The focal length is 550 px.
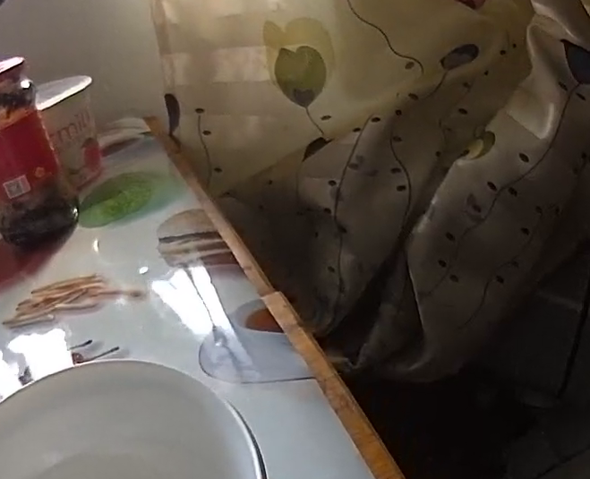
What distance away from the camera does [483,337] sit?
467mm

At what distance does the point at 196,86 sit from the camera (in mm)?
505

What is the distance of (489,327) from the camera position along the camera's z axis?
46.5cm

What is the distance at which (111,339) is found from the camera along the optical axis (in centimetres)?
27.0

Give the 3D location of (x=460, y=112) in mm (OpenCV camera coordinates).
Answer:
(143, -117, 463)

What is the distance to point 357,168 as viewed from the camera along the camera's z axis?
45.7cm

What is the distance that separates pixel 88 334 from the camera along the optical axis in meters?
0.277

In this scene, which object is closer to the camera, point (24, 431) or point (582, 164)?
point (24, 431)

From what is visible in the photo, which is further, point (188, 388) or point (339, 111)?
point (339, 111)

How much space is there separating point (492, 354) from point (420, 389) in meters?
0.084

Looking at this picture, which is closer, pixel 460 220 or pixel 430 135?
pixel 460 220

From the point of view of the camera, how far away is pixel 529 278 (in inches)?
18.17

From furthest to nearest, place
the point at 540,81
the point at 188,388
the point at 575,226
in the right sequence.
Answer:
1. the point at 575,226
2. the point at 540,81
3. the point at 188,388

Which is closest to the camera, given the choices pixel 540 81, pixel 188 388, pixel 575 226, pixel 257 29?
pixel 188 388

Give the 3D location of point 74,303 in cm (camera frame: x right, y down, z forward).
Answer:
(-12.9, 3.3, 30.5)

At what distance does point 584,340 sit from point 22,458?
528 mm

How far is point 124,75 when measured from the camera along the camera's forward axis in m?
0.583

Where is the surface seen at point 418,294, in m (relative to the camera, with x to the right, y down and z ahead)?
(0.104, 0.043, 0.455)

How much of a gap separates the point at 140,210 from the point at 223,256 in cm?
10.6

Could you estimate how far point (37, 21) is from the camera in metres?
0.522

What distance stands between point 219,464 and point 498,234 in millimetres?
349

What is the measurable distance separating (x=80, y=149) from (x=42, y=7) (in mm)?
214

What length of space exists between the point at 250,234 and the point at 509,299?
0.823 ft
